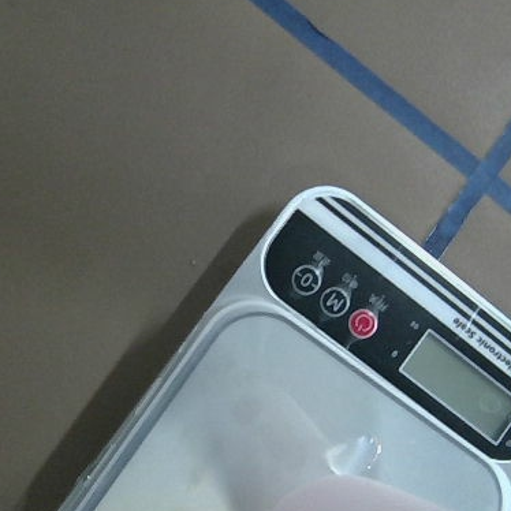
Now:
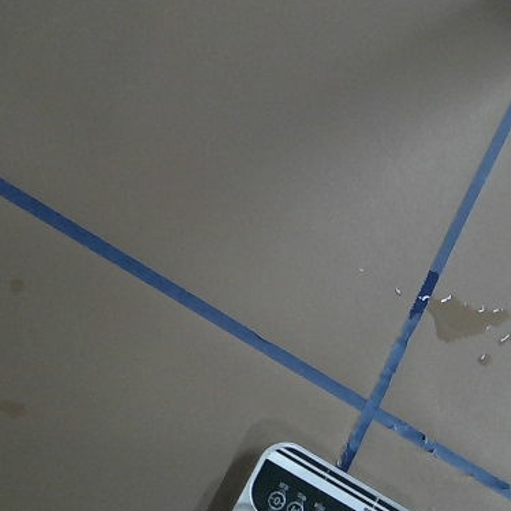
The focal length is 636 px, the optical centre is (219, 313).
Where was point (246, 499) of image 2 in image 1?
[254, 267]
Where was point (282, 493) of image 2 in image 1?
[316, 270]
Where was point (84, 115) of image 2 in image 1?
out of view
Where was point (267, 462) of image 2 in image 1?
[297, 214]
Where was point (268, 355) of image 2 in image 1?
[325, 58]
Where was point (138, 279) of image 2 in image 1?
out of view
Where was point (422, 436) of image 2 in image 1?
out of view
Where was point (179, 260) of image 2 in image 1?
out of view
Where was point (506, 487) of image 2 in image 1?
out of view
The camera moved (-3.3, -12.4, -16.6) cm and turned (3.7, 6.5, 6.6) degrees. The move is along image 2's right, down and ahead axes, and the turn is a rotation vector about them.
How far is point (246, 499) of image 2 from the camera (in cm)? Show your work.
Match in image 1: (254, 267)
Lens distortion: small
Corrected for the turn = (254, 267) rotated by (-3.7, -6.5, -6.6) degrees = (179, 309)
Shift in y = 309 - 499 = -190 px
Pixels from centre = 309 - 313 = -4 px
Depth = (focal length * move down - pixels from centre * move ahead) / shift = (636 * (-12.4) - (-4) * (-16.6)) / (-190) = (-7886.4 - 66.4) / (-190) = -7952.8 / (-190) = 41.9 cm
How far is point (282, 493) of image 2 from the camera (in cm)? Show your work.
Match in image 1: (316, 270)
Lens distortion: small
Corrected for the turn = (316, 270) rotated by (-3.7, -6.5, -6.6) degrees = (240, 305)
Shift in y = 305 - 493 = -188 px
Pixels from centre = 305 - 313 = -8 px
Depth = (focal length * move down - pixels from centre * move ahead) / shift = (636 * (-12.4) - (-8) * (-16.6)) / (-188) = (-7886.4 - 132.8) / (-188) = -8019.2 / (-188) = 42.7 cm
